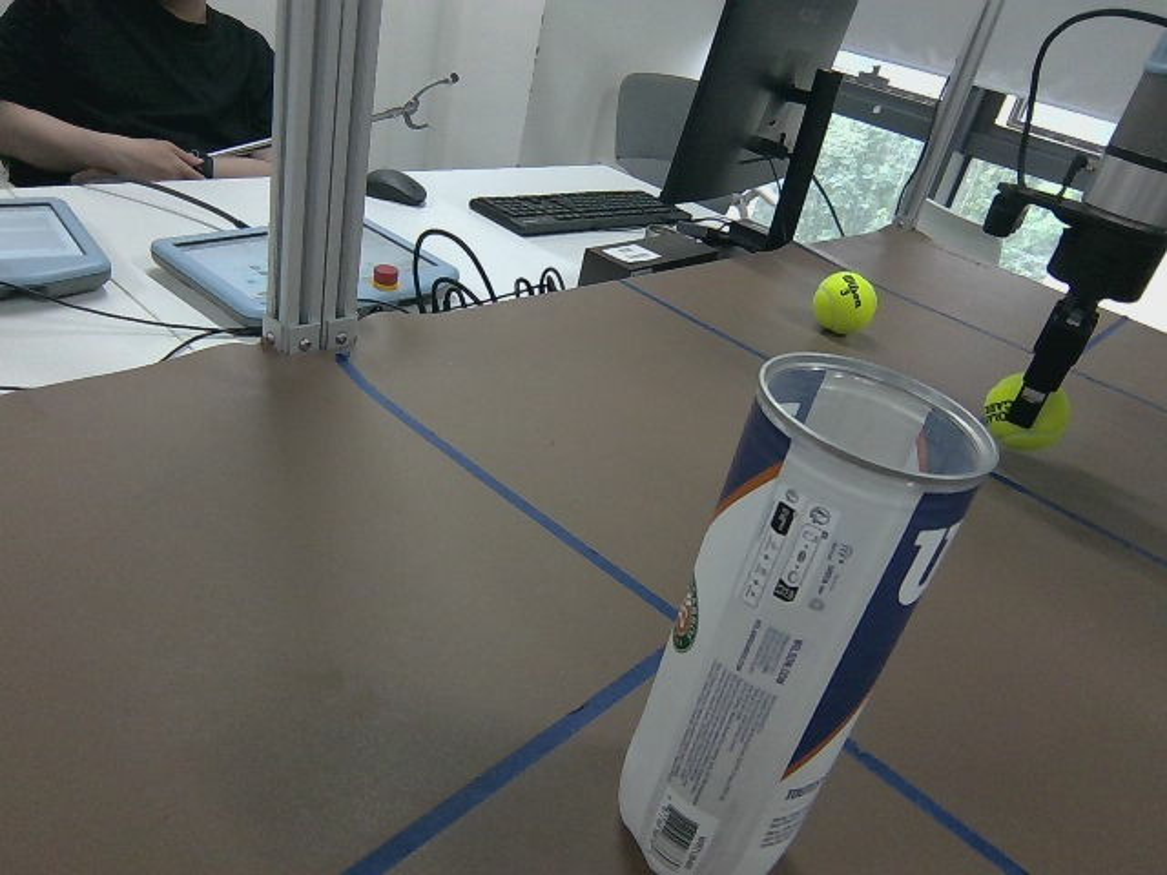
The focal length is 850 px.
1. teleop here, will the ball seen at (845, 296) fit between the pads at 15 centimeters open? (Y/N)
Y
